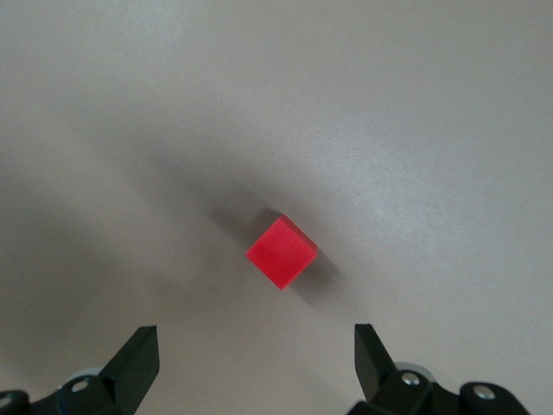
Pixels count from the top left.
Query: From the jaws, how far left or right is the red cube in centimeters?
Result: right 1.4
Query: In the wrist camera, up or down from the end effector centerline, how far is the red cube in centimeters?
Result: up 2.2
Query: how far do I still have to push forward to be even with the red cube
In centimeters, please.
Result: 6.6
